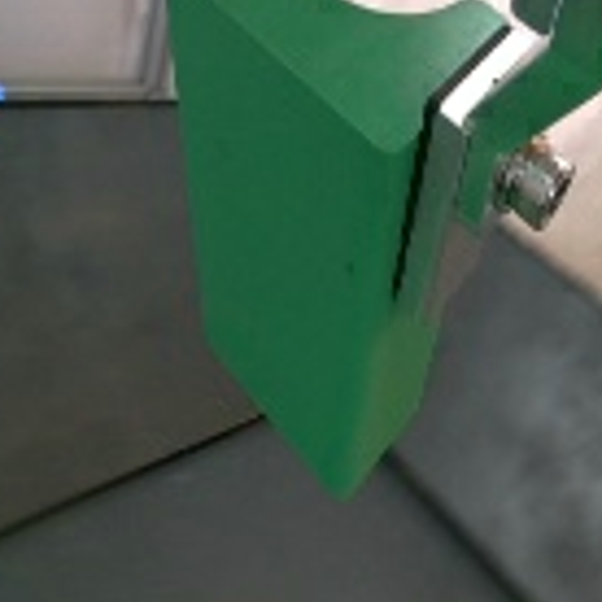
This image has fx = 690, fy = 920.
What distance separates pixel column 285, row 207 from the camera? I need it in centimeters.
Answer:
13.4 cm.
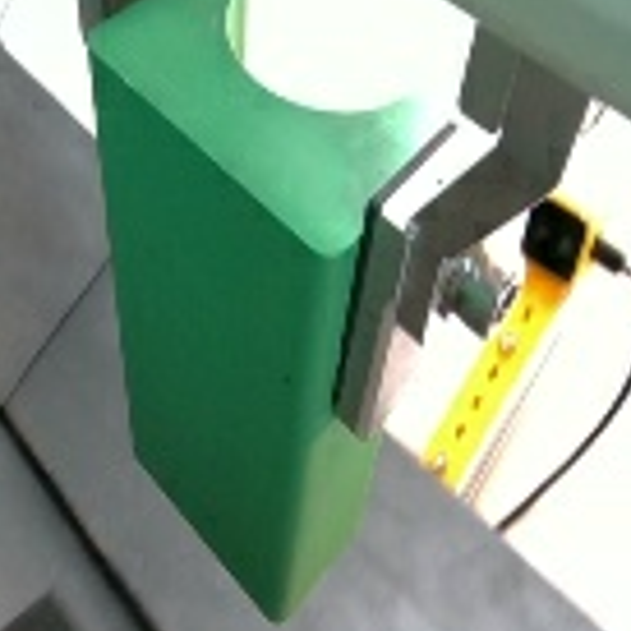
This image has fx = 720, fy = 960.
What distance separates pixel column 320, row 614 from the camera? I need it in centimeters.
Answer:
39.0 cm.
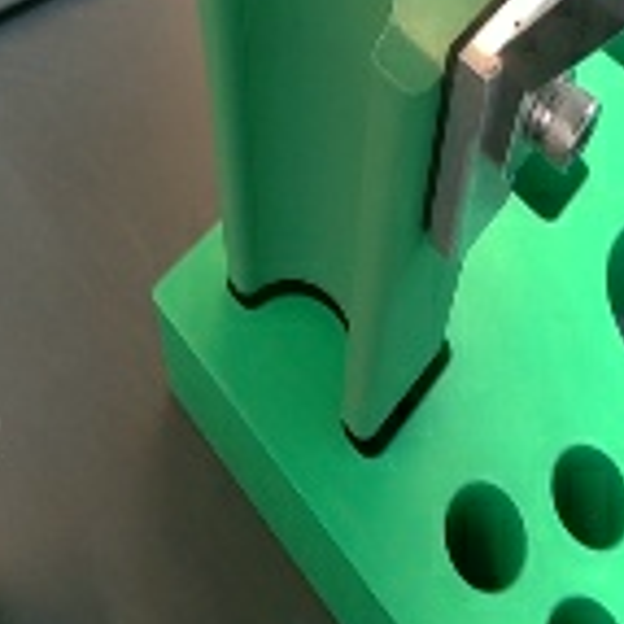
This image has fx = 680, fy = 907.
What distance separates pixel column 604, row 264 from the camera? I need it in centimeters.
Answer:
21.8 cm.
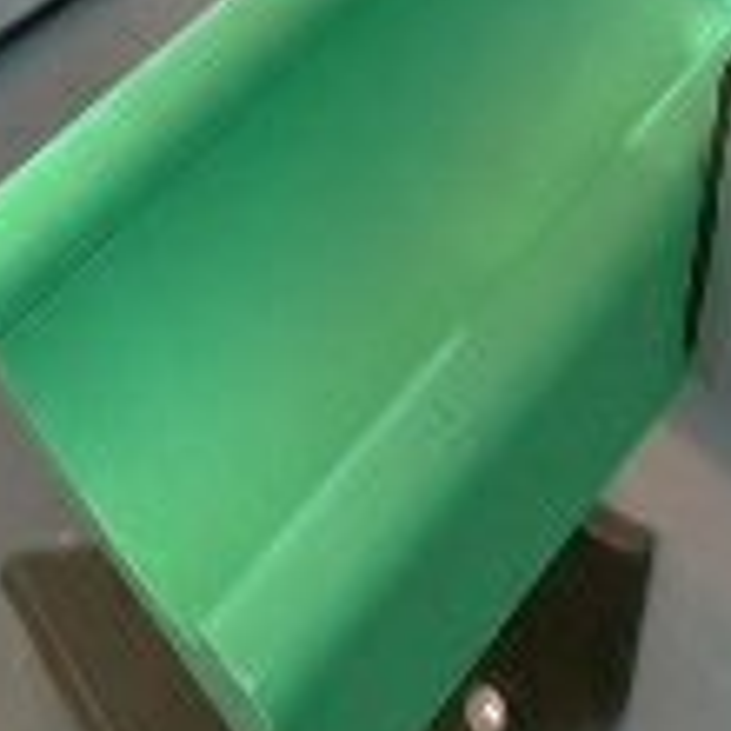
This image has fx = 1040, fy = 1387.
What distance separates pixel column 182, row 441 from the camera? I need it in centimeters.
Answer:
13.0 cm.
